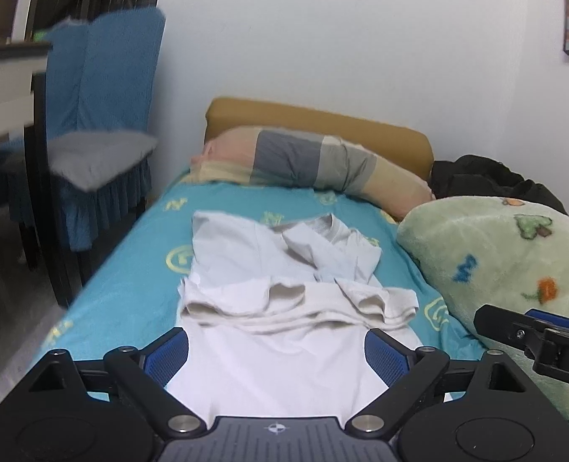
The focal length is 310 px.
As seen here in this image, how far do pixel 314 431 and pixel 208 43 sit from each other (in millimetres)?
1298

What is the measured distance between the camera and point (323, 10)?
3.190ft

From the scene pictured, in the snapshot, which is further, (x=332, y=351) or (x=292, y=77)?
(x=292, y=77)

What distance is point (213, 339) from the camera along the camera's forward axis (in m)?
0.308

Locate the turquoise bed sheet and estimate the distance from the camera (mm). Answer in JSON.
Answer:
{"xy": [136, 266], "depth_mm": 422}

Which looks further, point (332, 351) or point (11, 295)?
point (11, 295)

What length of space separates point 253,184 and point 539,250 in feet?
2.076

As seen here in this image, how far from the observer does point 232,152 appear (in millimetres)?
766

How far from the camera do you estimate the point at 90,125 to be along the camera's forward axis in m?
0.983

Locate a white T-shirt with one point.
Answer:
(274,275)

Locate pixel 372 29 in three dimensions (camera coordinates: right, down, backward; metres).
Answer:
(0.335, -0.781, -0.989)

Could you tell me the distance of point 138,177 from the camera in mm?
1010

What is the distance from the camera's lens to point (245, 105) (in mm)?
1050

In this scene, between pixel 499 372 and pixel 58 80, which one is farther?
pixel 58 80

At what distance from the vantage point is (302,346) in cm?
30.8

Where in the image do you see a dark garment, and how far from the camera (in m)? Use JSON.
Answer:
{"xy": [484, 178], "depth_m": 0.697}

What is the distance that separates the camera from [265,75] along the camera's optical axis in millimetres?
1096

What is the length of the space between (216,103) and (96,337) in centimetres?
95.5

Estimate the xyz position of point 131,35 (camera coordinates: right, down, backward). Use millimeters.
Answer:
(-537, -717, -864)

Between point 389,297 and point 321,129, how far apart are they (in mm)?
789
